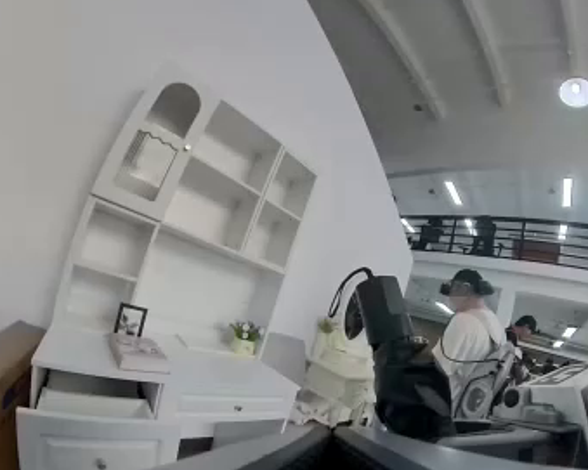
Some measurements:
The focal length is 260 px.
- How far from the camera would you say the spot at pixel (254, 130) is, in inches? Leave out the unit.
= 57.1
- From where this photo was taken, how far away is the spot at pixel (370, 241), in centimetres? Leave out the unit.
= 245.2
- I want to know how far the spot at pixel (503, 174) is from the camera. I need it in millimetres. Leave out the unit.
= 4604
